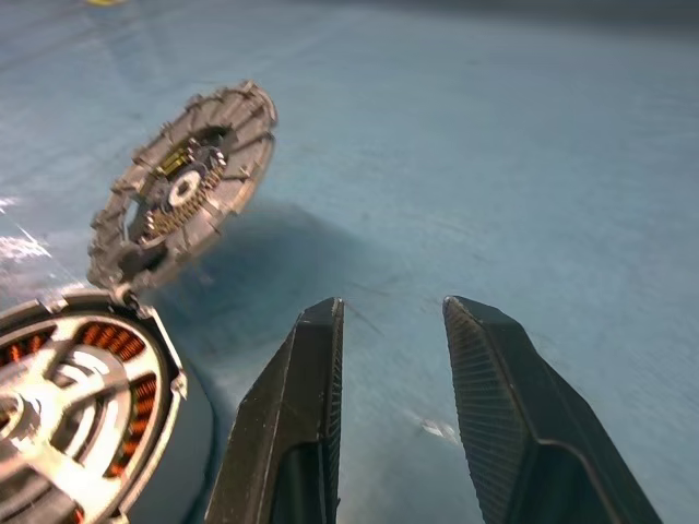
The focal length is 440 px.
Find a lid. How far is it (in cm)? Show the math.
Pixel: (198, 174)
Endpoints: (100, 286), (263, 90)
Apparent size = sqrt((263 - 100)**2 + (286 - 90)**2) = 255 px
Real size ~ 9.4 cm
Depth = focal length * real size / apparent size = 440 * 9.4 / 255 = 16.2 cm
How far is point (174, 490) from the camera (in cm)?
11.8
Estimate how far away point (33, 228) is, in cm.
24.7
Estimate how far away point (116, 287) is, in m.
0.148
